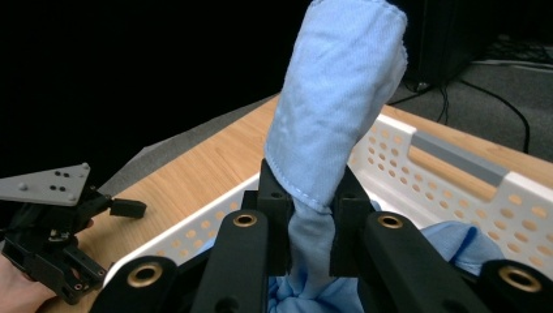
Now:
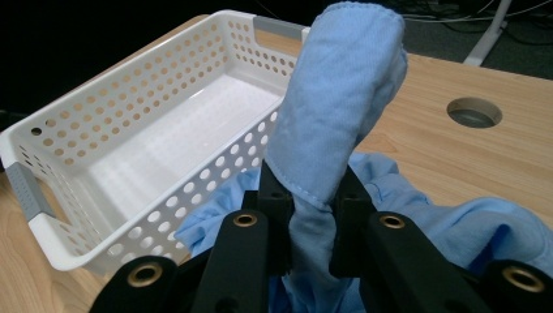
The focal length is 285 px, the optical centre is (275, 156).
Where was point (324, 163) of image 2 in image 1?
moved
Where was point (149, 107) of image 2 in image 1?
hidden
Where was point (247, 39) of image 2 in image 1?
[393, 151]
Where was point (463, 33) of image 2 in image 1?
out of view
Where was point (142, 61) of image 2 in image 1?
hidden
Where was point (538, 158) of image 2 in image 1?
out of view
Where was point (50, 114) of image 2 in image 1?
[161, 245]
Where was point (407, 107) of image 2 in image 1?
out of view
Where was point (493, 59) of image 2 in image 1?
out of view
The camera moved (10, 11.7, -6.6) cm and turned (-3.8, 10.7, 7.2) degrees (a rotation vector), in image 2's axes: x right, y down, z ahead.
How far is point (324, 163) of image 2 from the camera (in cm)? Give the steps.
Same point in image 1: it moved, so can't triangulate
Depth by eye ≈ 7.8 cm
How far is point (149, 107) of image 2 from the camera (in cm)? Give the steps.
Same point in image 1: hidden, so can't triangulate
Depth by eye ≈ 36.0 cm
